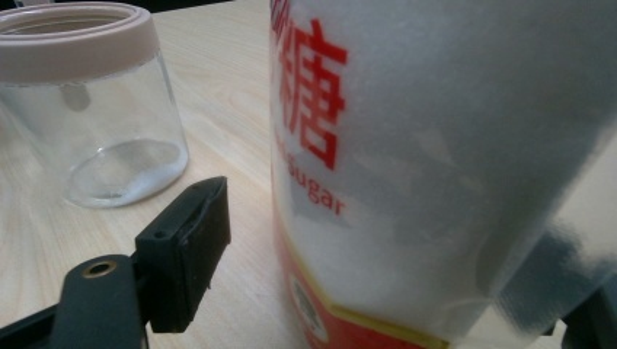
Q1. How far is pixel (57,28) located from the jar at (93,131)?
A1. 67 mm

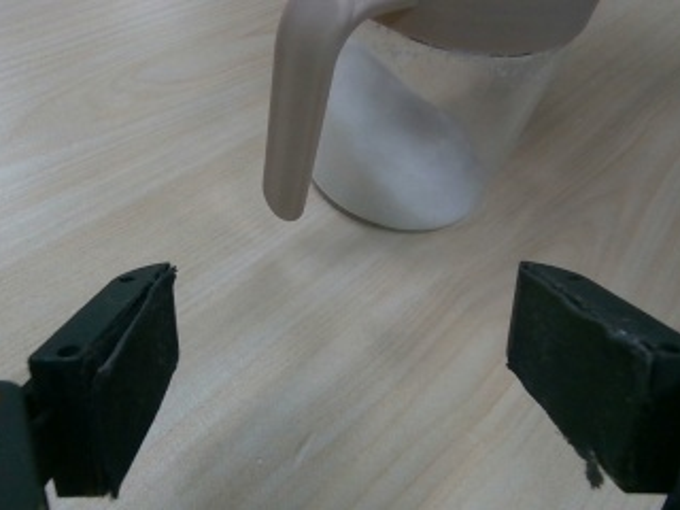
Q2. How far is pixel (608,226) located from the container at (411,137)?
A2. 108 mm

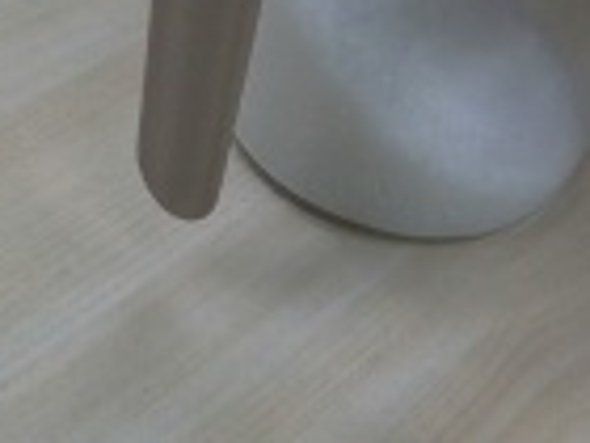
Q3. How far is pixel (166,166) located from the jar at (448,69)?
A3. 49 mm

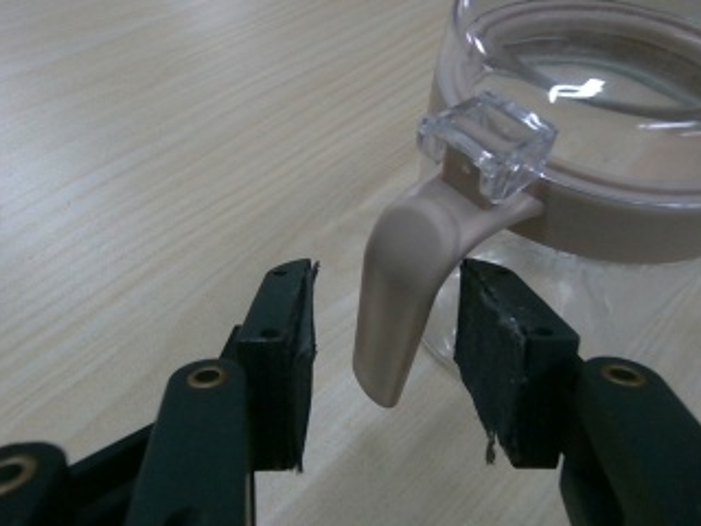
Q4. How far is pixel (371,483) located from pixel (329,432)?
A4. 20 mm

